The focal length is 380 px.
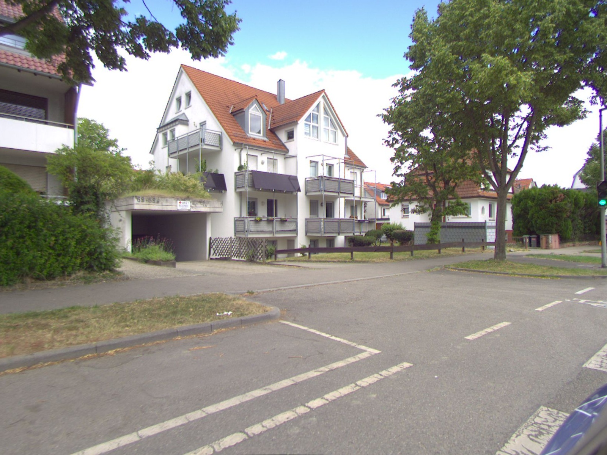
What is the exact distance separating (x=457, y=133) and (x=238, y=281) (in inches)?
527

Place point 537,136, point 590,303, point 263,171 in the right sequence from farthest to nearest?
point 263,171 > point 537,136 > point 590,303

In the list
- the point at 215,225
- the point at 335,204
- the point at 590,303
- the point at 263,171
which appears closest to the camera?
the point at 590,303

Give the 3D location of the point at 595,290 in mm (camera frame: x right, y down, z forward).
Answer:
(7149, 1473, 9632)

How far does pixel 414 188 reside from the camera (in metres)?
22.8

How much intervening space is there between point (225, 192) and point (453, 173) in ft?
44.3

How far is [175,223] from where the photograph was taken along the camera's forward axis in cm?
1985

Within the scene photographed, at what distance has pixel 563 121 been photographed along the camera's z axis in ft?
54.0

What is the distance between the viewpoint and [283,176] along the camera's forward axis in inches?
950

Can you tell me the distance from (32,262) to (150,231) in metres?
15.4

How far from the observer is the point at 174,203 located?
1544 cm

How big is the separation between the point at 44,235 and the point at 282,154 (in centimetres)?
1988

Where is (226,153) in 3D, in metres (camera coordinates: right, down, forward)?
(-4.97, -4.58, 23.90)

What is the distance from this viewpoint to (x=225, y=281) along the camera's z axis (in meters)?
9.07

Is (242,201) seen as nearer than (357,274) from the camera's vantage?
No

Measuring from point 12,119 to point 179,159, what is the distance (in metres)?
14.0

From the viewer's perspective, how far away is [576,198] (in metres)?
30.6

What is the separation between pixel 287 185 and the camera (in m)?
24.1

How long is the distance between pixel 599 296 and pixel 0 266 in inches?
493

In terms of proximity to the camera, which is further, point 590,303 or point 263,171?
point 263,171

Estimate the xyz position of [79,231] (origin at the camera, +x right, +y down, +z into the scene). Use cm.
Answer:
(-488, 9, 799)

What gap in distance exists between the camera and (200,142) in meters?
23.2
